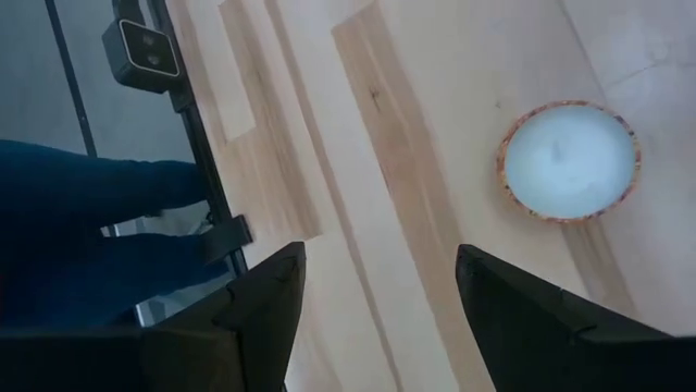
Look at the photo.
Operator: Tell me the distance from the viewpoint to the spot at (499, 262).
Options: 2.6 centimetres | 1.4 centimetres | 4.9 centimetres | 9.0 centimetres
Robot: 9.0 centimetres
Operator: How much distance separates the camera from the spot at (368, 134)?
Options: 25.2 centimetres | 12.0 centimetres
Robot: 25.2 centimetres
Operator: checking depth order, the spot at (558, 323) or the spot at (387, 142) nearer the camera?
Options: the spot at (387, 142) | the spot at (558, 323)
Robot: the spot at (558, 323)
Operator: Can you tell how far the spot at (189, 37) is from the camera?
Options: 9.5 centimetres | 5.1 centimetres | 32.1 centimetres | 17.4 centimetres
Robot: 32.1 centimetres
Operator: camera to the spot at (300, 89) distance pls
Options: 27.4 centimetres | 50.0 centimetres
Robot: 27.4 centimetres
